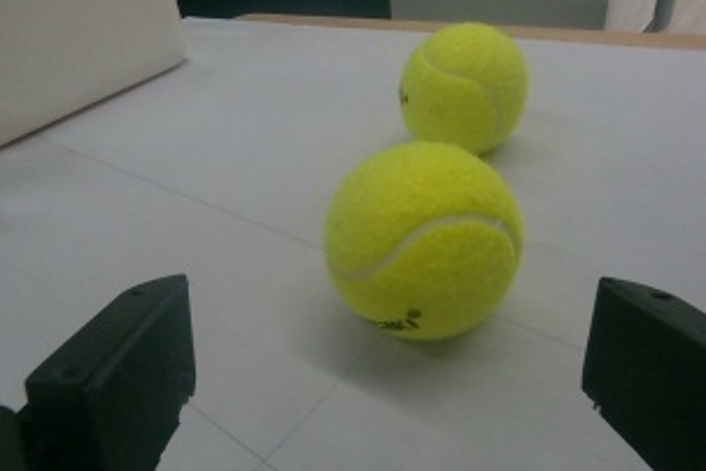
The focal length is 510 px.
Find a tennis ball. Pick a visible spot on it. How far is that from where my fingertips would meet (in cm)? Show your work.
Where the fingertips would meet: pixel (381, 318), depth ≈ 11.2 cm
Tennis ball: pixel (422, 220), depth ≈ 14.5 cm
Forward = object depth − fingertip depth = 14.5 − 11.2 = 3.3 cm
Right of the fingertips ≈ 1.5 cm
Down from the fingertips ≈ -2.6 cm
Distance = √(forward² + right² + down²) = √(3.3² + 1.5² + (-2.6)²) = 4.5 cm
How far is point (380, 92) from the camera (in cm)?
37.1
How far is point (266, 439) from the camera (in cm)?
16.4
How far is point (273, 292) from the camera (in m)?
0.219
